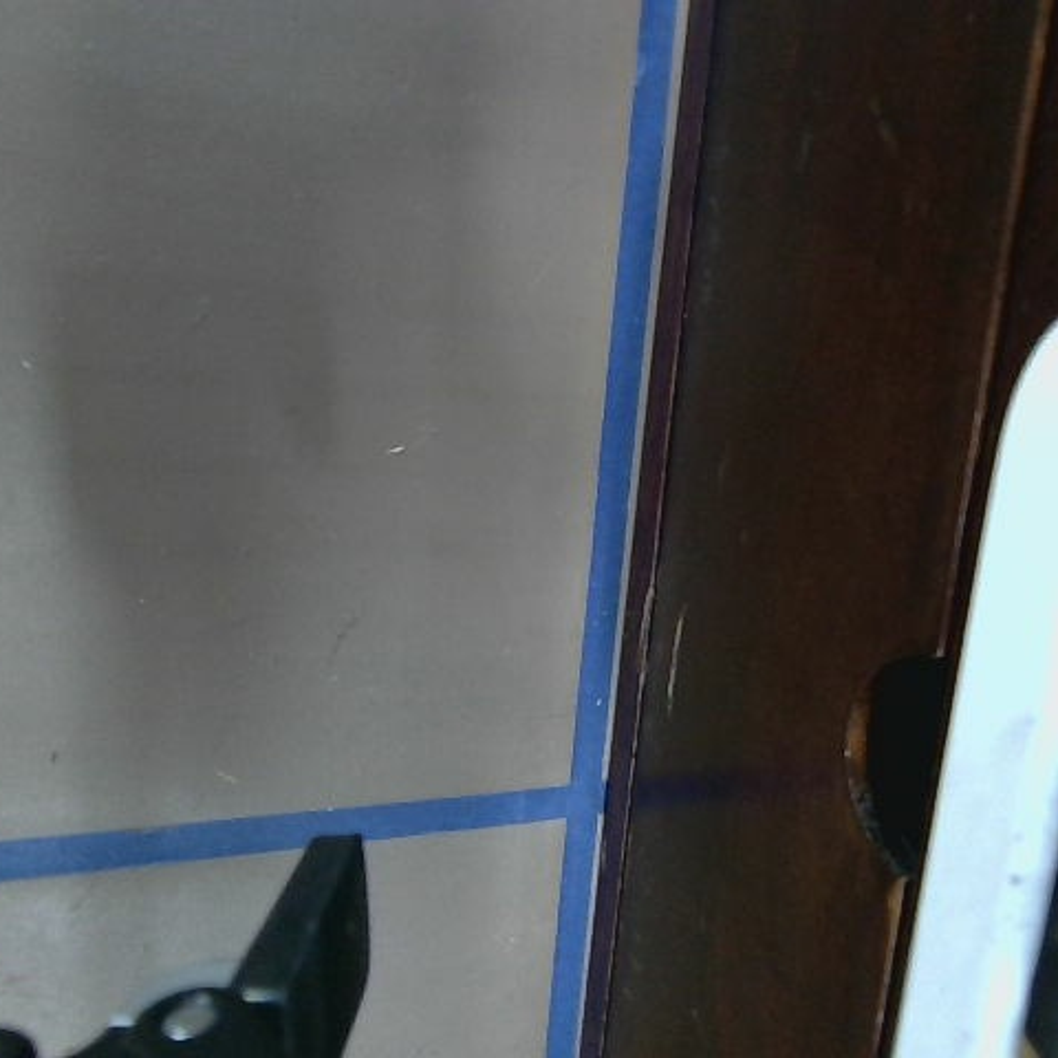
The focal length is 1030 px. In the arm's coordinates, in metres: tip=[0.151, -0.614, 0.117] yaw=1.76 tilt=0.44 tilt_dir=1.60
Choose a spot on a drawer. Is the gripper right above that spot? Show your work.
Drawer: at (810, 441)
Spot straight below the gripper: (441, 564)
Offset right in the image ~ 0.062 m
Offset up in the image ~ 0.038 m
Image right, in the arm's axes = (cos(yaw), sin(yaw)) = (cos(1.76), sin(1.76)) = (-0.188, 0.982)
Image up, in the arm's axes = (-sin(yaw), cos(yaw)) = (-0.982, -0.188)
Move = offset right * image right + offset up * image up = 0.062 * (-0.188, 0.982) + 0.038 * (-0.982, -0.188) = (-0.049, 0.054) m
Goal = tip + move = (0.151, -0.614) + (-0.049, 0.054) = (0.102, -0.560) m
Length of the move = sqrt((-0.049)**2 + 0.054**2) = 0.073 m
Lined up (within 0.02 m)? 0.073 >= 0.02, so no
